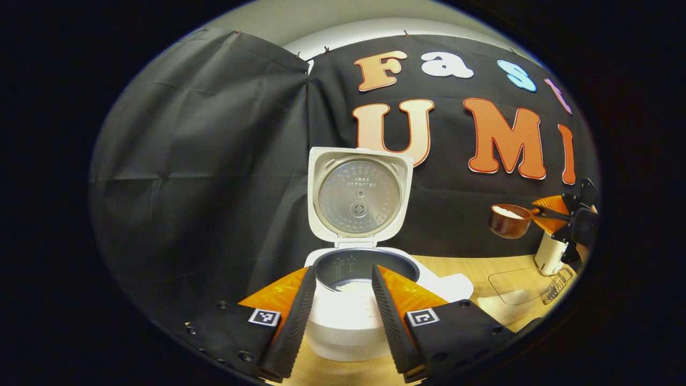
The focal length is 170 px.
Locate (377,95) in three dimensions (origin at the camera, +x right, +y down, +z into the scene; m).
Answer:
(0.150, -0.512, 0.634)

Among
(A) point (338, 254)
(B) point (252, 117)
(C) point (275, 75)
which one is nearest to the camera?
(A) point (338, 254)

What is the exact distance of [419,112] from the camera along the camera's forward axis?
526 mm

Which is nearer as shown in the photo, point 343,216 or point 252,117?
point 343,216

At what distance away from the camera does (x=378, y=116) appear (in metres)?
0.642

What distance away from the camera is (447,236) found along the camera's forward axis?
0.572 metres

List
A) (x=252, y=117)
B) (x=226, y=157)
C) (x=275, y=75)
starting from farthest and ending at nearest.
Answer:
(x=275, y=75) > (x=252, y=117) > (x=226, y=157)

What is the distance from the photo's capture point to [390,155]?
37.0cm

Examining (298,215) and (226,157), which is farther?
(298,215)

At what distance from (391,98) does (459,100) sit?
28.9 cm

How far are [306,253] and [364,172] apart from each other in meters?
0.605

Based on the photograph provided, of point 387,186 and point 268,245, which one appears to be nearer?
point 387,186

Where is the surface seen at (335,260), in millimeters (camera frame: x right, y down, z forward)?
(-19, 174, 384)

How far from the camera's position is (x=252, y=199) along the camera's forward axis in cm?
63.8

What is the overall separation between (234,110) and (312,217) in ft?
1.982

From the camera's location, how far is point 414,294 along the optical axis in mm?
89

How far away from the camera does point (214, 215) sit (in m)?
0.495

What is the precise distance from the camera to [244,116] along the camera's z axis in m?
0.559

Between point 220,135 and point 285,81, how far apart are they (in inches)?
22.23

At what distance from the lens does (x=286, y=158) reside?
30.19 inches

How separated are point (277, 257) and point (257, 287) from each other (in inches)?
7.74

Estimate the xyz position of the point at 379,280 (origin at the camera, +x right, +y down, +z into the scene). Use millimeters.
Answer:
(28, 74, 118)

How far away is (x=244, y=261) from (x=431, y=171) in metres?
0.836
